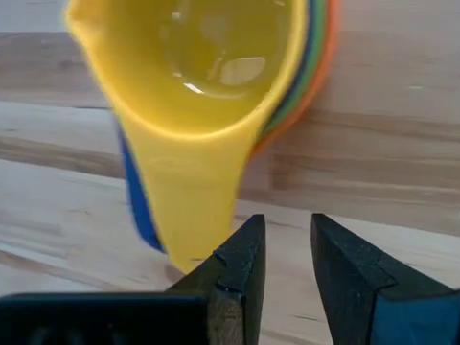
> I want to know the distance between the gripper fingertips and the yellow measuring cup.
8.5 cm.
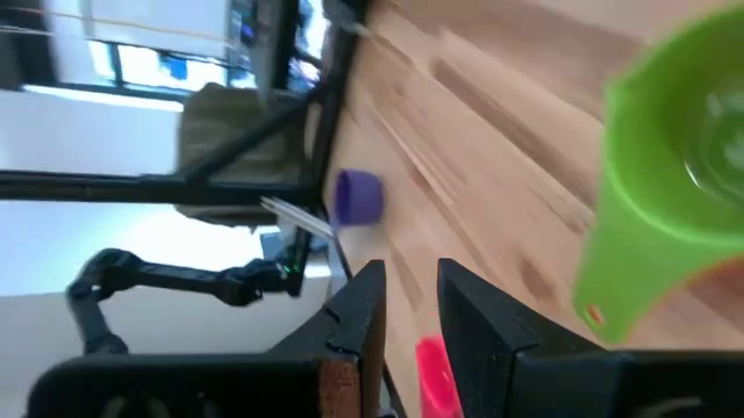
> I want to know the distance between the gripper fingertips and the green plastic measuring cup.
10.0 cm.
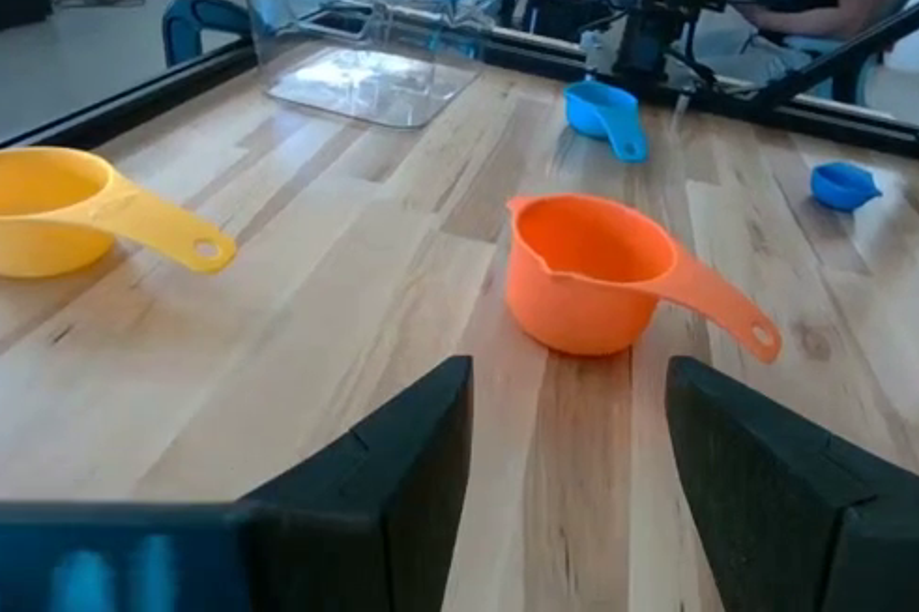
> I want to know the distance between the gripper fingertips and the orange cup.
24.0 cm.
